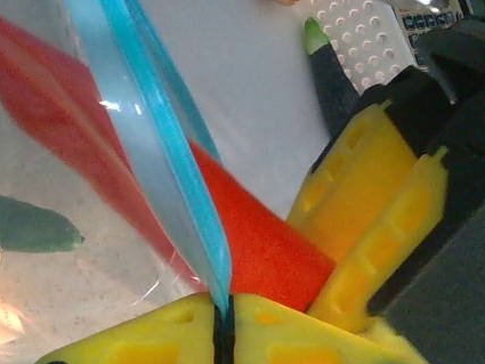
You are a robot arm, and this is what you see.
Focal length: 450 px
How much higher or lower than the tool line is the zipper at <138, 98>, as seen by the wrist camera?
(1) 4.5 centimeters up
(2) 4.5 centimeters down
(1) 4.5 centimeters up
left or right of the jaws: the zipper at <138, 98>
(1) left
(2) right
(1) left
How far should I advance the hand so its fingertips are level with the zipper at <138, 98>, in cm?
1.1 centimeters
